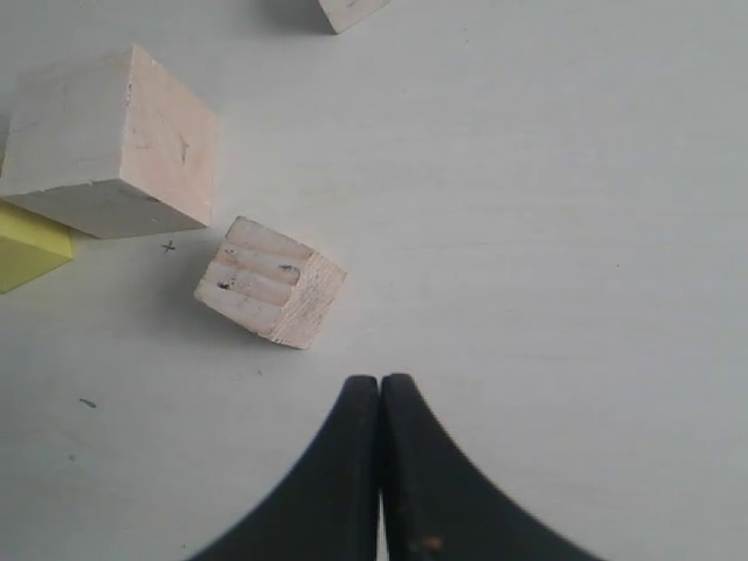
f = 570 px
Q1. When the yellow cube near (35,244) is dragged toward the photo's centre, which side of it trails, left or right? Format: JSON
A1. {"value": "left"}

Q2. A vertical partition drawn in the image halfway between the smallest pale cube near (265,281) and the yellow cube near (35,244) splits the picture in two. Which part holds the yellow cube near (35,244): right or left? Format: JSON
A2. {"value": "left"}

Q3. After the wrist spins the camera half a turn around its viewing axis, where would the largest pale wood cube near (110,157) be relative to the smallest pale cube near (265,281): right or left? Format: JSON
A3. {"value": "right"}

